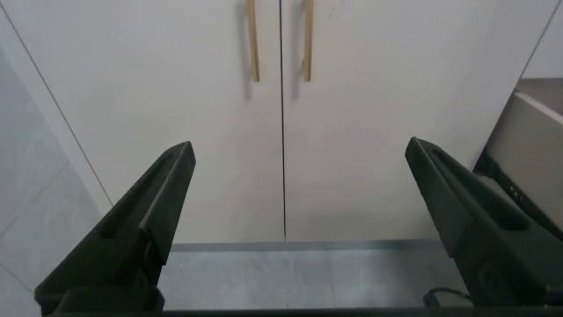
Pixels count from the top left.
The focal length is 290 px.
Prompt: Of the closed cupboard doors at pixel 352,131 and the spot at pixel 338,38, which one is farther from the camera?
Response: the closed cupboard doors at pixel 352,131

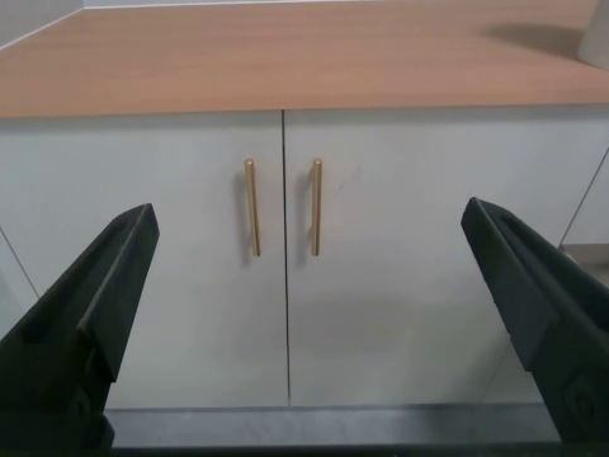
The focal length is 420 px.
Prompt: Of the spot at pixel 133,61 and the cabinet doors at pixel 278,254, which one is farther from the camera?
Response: the cabinet doors at pixel 278,254

